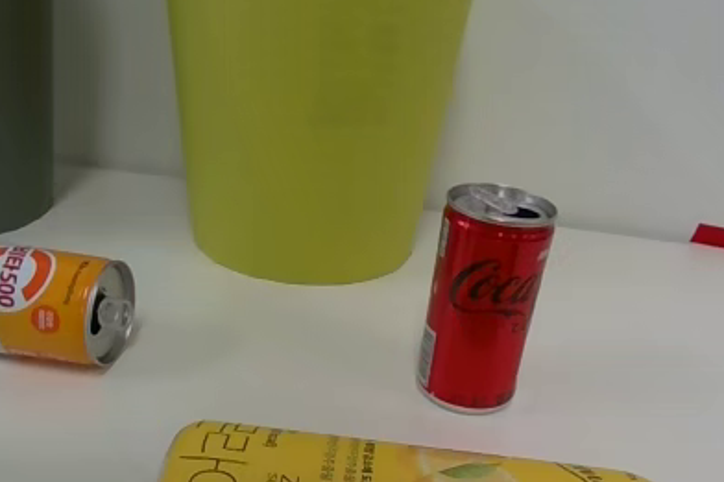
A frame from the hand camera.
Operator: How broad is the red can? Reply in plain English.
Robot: Maybe 1.9 inches.
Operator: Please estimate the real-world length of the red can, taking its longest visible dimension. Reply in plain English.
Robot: 4.4 inches, roughly.
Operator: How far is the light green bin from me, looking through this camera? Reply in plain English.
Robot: Close to 15.3 inches.
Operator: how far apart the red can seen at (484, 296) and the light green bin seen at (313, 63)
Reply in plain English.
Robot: Roughly 6.5 inches in a straight line.
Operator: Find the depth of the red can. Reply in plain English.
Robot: I'd say 12.9 inches.
